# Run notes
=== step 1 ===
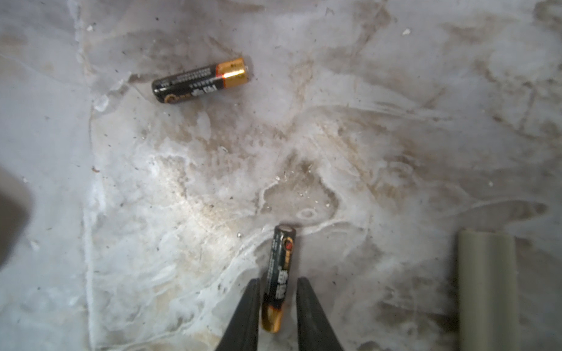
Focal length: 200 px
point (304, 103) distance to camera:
0.10 m
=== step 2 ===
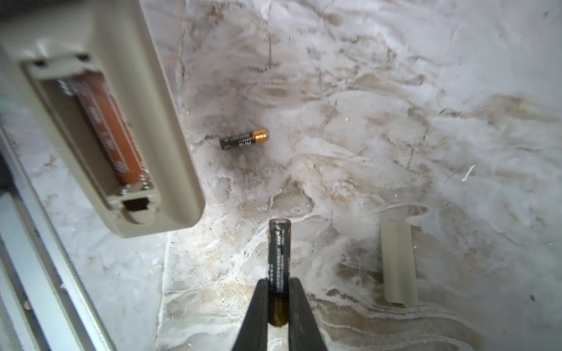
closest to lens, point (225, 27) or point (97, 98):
point (97, 98)
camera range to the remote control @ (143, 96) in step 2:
0.07 m
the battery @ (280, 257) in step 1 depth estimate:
0.09 m
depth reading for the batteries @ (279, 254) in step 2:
0.09 m
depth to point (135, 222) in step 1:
0.10 m
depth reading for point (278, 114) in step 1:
0.10 m
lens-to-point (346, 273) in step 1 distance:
0.10 m
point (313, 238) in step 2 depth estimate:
0.17 m
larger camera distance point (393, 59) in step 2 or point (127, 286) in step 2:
point (393, 59) in step 2
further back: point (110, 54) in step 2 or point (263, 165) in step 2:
point (263, 165) in step 2
